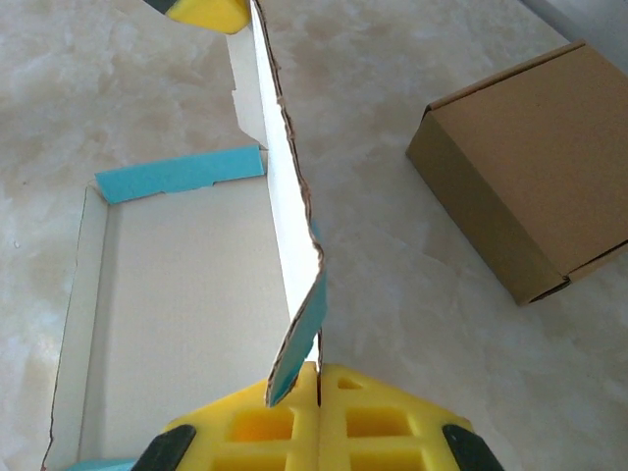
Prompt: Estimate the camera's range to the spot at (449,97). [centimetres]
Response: Its depth is about 28 centimetres.

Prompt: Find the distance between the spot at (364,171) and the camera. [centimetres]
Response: I'd estimate 32 centimetres.

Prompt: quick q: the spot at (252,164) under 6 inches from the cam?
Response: no

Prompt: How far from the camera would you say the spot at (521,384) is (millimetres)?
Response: Around 250 millimetres.

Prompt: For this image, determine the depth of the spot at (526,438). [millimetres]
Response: Around 236 millimetres.

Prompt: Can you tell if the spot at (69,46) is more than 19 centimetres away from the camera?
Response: yes

